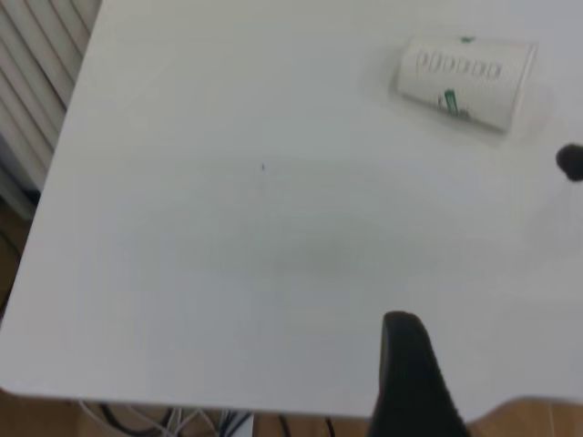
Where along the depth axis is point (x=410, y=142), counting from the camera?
22.4 inches.

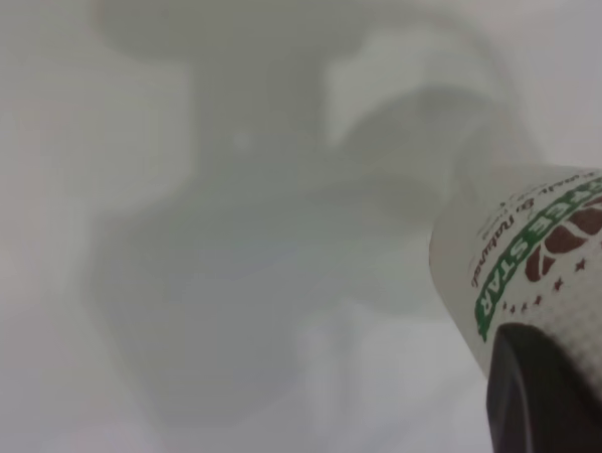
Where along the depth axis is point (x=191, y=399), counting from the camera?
11.0 inches.

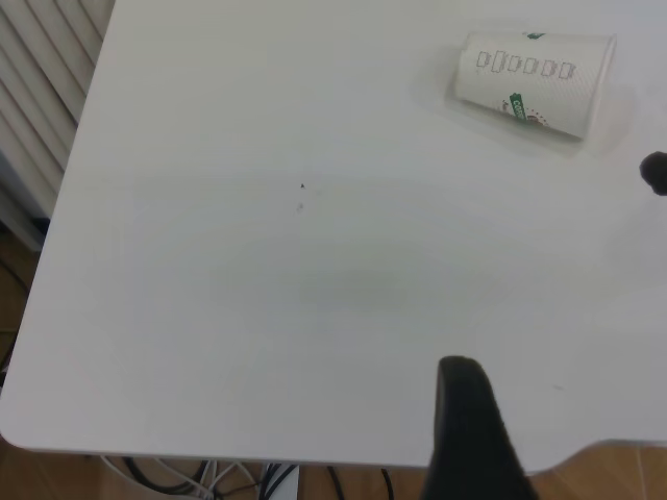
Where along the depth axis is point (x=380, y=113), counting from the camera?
23.2 inches.

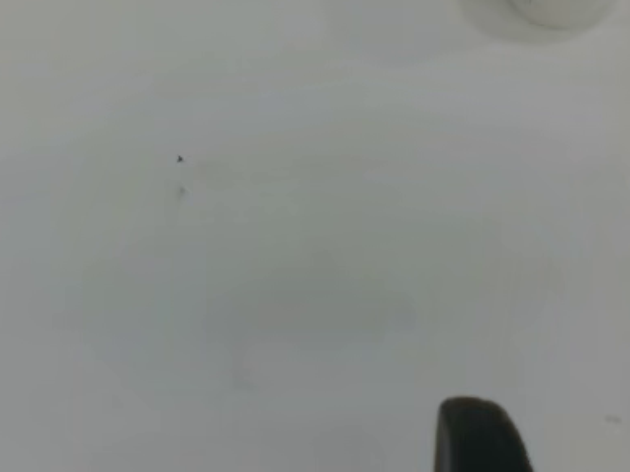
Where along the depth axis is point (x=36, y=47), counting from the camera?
23.3 inches.

